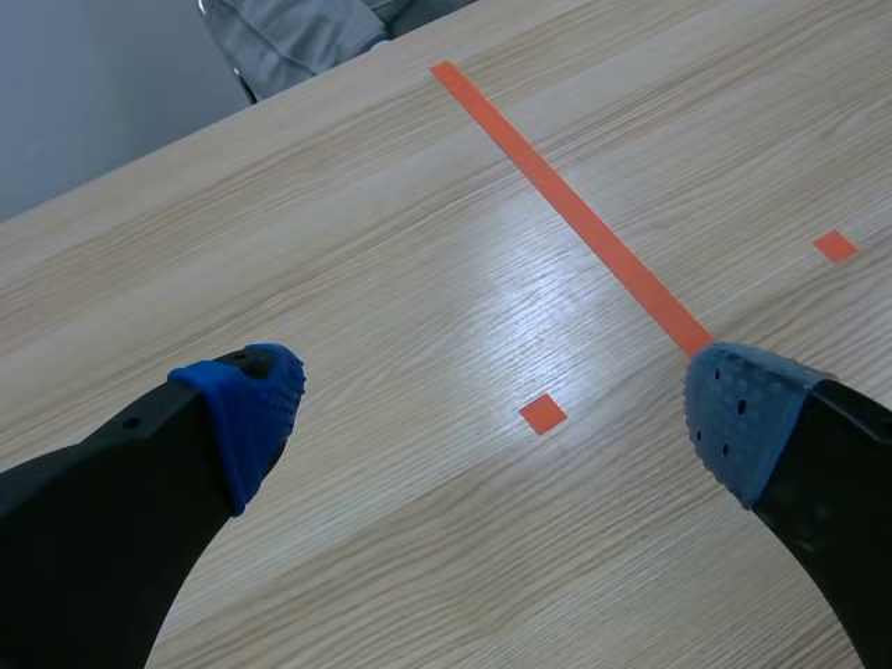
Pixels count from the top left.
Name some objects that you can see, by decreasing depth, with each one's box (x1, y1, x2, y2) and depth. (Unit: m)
gray fabric chair: [201, 0, 474, 99], 0.654 m
orange tape strip: [431, 61, 714, 357], 0.353 m
orange tape square: [814, 230, 857, 263], 0.343 m
orange tape square: [520, 393, 567, 435], 0.318 m

